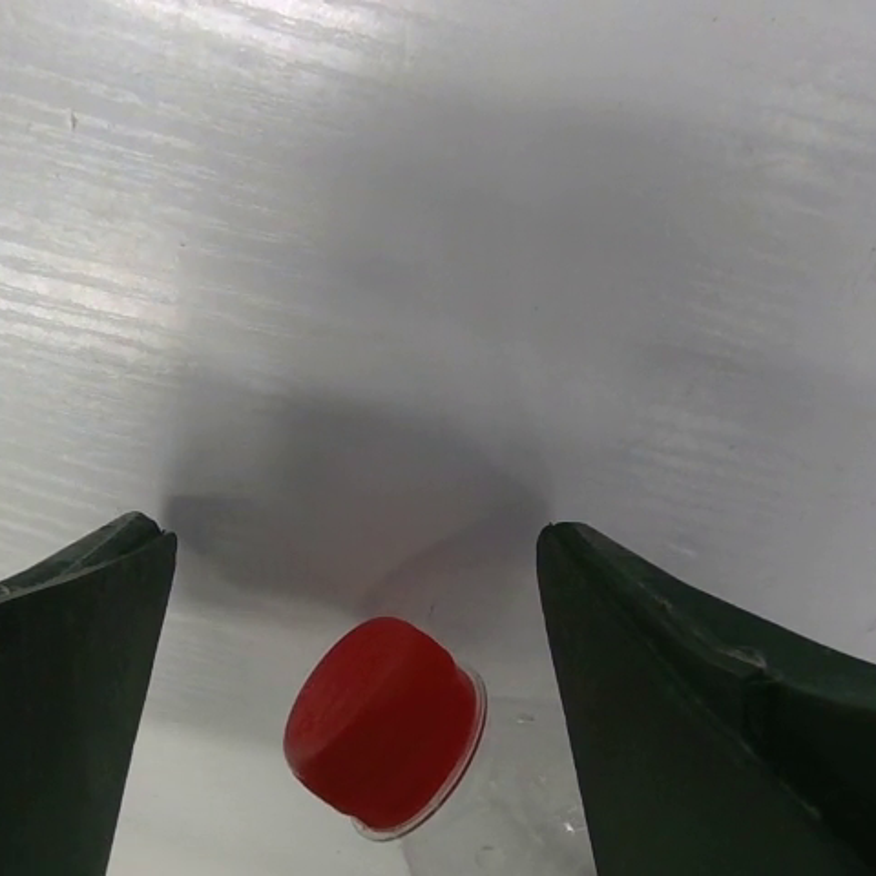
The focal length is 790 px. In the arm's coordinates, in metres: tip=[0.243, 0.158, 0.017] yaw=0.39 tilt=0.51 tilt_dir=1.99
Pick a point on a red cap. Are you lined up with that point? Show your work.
Red cap: pixel (385, 721)
Spot straight below the gripper: (352, 512)
Error right in the picture ≈ 0.006 m
Error up in the picture ≈ -0.024 m
Picture right, in the arm's axes = (cos(yaw), sin(yaw)) = (cos(0.39), sin(0.39)) = (0.925, 0.380)
Picture up, in the arm's axes = (-sin(yaw), cos(yaw)) = (-0.380, 0.925)
Move = error right × picture right + error up × picture up = 0.006 × (0.925, 0.380) + (-0.024) × (-0.380, 0.925) = (0.015, -0.020) m
New position = tip + move = (0.243, 0.158) + (0.015, -0.020) = (0.258, 0.138) m
Length of the move = √(0.015² + (-0.020)²) = 0.025 m
Lined up (within 0.02 m)? 0.025 ≥ 0.02, so no
